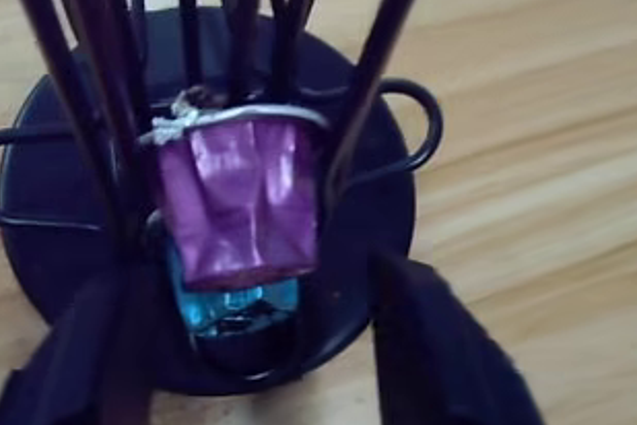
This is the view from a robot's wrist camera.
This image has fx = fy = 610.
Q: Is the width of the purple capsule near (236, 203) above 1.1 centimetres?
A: yes
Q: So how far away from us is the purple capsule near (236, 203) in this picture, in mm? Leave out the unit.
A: 97
